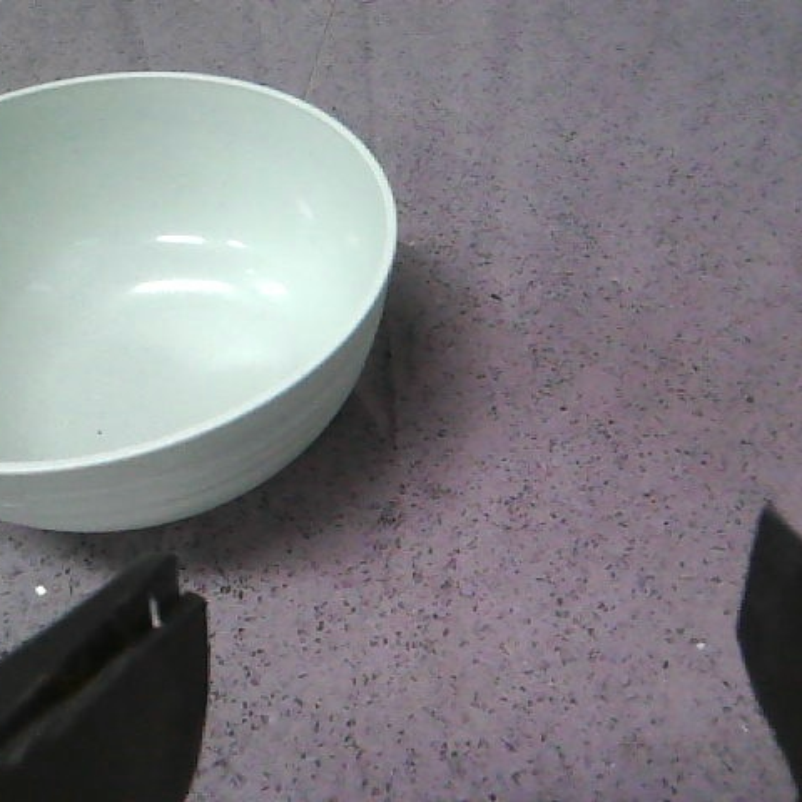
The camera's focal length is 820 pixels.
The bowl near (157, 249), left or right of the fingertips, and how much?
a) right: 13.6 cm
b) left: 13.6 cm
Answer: b) left: 13.6 cm
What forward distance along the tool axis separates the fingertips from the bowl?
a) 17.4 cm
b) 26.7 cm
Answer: b) 26.7 cm
